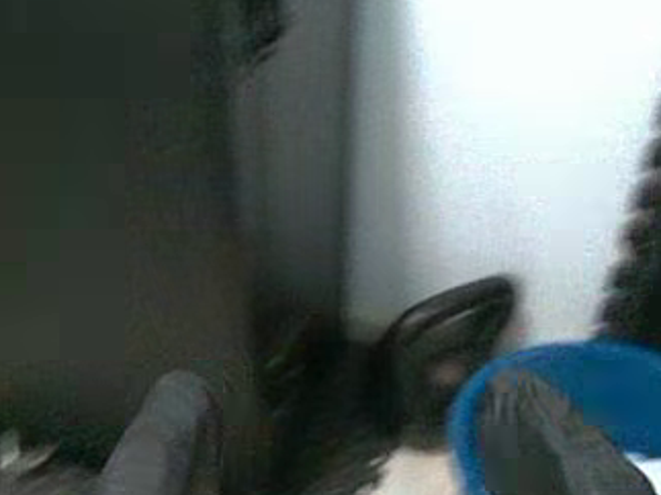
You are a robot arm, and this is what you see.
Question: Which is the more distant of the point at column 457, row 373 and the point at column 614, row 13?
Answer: The point at column 457, row 373.

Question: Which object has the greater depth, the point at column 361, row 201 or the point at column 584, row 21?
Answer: The point at column 361, row 201.

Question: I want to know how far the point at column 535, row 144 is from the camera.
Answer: 96.0 cm.

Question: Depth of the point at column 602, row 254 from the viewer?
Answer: 100.4 cm.

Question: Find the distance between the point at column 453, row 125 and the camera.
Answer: 98.3 cm.

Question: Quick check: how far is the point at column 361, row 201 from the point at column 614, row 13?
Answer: 37.6 cm.

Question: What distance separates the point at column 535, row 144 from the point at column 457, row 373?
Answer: 29.2 cm.

